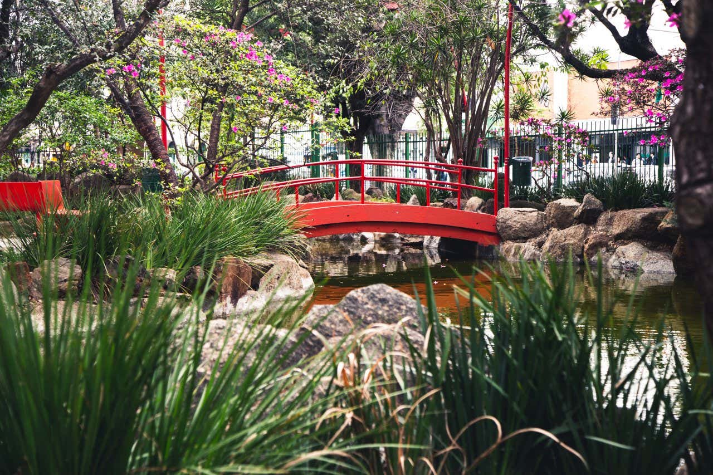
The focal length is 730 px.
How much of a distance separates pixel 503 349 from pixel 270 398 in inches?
25.8

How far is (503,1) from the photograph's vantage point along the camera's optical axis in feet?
53.9

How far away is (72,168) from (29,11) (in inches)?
188

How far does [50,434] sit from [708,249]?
63.1 inches

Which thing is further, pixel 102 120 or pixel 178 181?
pixel 102 120

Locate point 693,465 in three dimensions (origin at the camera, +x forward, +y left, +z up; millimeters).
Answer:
(2084, -964, -653)

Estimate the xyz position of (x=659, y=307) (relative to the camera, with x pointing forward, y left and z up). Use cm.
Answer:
(877, -365, -84)

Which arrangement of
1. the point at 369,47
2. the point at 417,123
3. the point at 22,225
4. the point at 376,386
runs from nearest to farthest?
the point at 376,386, the point at 22,225, the point at 369,47, the point at 417,123

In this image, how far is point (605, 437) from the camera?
6.40 feet

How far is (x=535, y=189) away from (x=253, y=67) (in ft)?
27.5

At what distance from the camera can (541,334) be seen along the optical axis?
201 cm

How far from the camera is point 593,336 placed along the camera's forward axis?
700 centimetres

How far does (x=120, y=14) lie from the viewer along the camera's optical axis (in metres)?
9.66

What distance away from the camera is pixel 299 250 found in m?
9.70

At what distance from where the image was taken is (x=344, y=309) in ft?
9.28

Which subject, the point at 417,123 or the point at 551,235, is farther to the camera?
the point at 417,123

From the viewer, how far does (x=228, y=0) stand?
18.4 meters

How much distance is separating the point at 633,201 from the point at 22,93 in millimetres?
11127

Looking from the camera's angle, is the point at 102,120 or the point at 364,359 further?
the point at 102,120

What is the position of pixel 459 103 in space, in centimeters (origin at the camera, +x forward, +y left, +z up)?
(1769, -251, 324)

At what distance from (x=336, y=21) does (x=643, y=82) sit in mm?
7104

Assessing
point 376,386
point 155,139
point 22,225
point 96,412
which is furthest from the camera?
point 155,139

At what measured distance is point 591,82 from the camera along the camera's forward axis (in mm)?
43000
